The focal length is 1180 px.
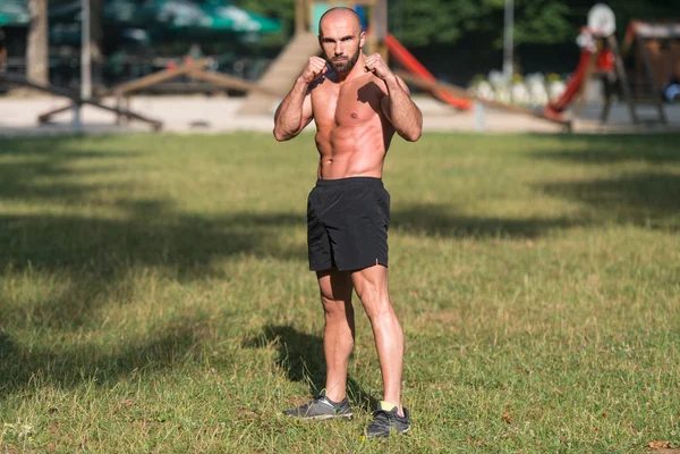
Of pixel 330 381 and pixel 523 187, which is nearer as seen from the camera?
pixel 330 381

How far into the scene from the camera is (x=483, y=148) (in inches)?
875

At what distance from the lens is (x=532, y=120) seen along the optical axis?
33.0 meters

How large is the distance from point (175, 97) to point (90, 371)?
44.8 metres

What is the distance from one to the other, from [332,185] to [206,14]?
47.5 metres

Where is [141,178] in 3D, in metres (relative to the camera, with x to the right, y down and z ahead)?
(-2.81, -0.68, 16.69)

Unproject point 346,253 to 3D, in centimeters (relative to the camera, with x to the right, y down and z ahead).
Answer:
(3, 12, 527)

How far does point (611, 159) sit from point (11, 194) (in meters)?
9.98

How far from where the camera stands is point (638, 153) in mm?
20672

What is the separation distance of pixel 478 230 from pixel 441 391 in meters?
5.94

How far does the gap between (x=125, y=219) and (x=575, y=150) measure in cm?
1130

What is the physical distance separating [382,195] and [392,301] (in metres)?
3.33

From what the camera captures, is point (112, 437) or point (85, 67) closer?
point (112, 437)

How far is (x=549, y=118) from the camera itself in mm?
27812

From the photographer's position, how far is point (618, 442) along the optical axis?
5.33m

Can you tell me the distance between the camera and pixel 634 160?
1945cm

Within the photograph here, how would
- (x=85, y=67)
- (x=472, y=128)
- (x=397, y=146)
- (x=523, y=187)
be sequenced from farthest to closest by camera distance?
1. (x=85, y=67)
2. (x=472, y=128)
3. (x=397, y=146)
4. (x=523, y=187)

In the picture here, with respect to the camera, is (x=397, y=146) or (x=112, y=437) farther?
(x=397, y=146)

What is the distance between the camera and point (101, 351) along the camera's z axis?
6.96 meters

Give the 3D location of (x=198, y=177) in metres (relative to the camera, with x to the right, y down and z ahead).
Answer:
(-2.02, -0.71, 16.97)

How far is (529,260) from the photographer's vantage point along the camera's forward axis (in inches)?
401

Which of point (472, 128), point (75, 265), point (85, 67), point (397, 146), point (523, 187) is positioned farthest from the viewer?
point (85, 67)

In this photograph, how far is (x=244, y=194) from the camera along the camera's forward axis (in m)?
15.0
